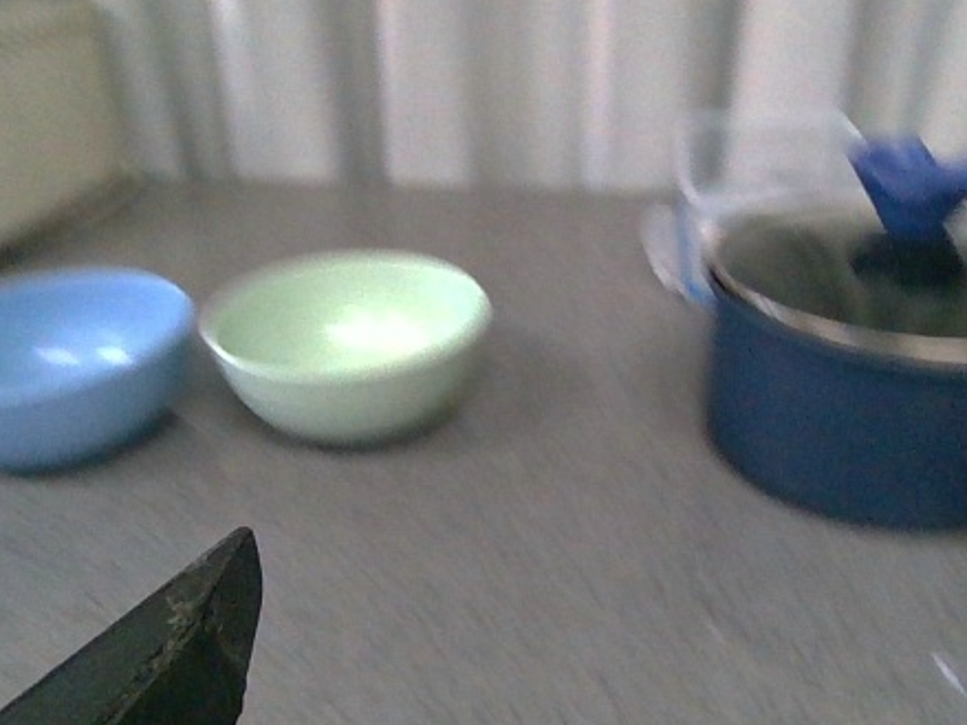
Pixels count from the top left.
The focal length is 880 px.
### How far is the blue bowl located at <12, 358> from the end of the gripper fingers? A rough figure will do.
45 centimetres

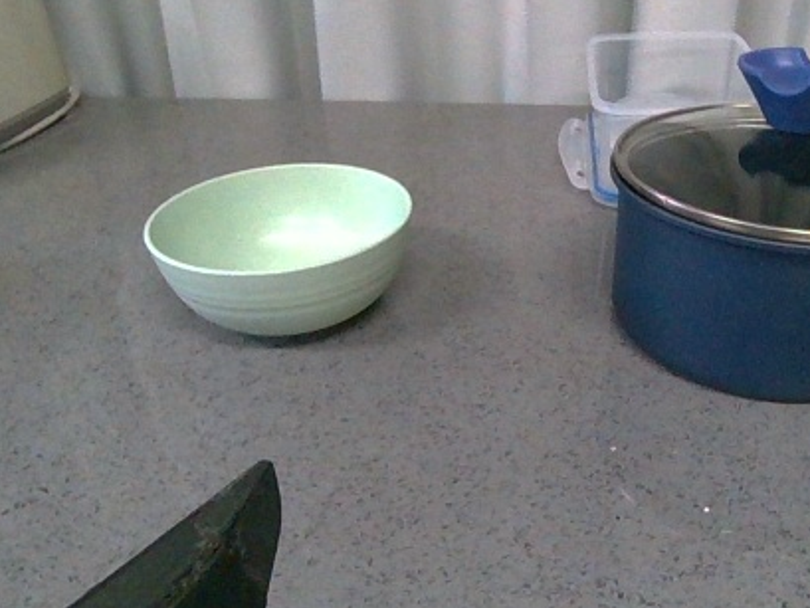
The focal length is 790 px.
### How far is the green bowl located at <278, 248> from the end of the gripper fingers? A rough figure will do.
40 centimetres

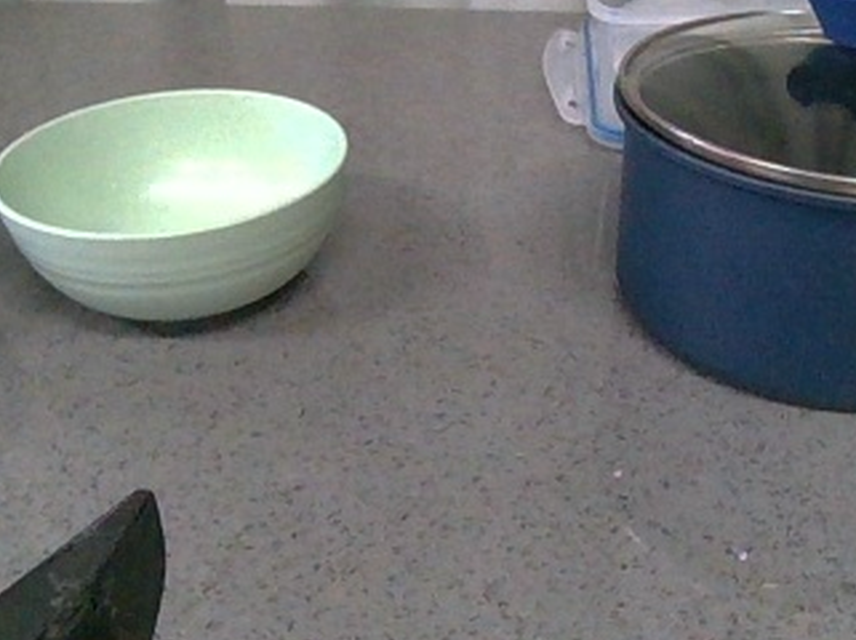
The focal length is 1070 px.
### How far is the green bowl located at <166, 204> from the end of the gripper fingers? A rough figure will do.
40 centimetres

